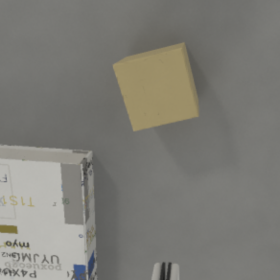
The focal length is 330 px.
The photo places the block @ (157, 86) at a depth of 17.5 cm.
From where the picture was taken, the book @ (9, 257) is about 24.9 cm away.
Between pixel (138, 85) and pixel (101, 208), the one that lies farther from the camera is pixel (101, 208).
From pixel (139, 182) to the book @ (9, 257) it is 10.4 cm.
